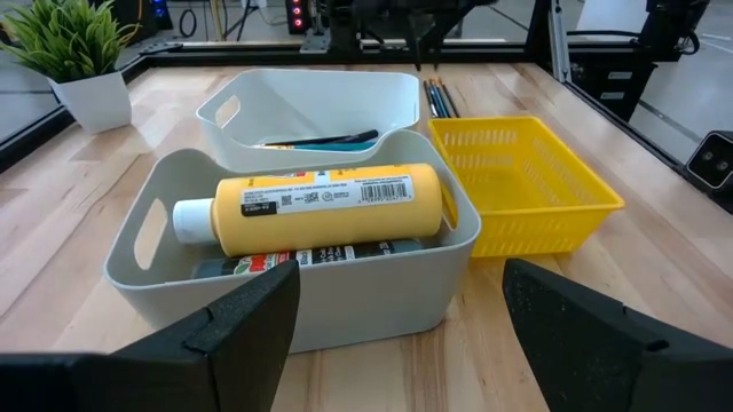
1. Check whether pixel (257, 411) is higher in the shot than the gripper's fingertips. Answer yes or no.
no
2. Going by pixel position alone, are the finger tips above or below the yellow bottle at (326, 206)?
below
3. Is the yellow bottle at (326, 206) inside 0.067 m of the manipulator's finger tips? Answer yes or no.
no
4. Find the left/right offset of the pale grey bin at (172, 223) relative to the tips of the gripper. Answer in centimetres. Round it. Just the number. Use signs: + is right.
-14
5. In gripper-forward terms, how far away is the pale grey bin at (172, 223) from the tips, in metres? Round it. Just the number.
0.12
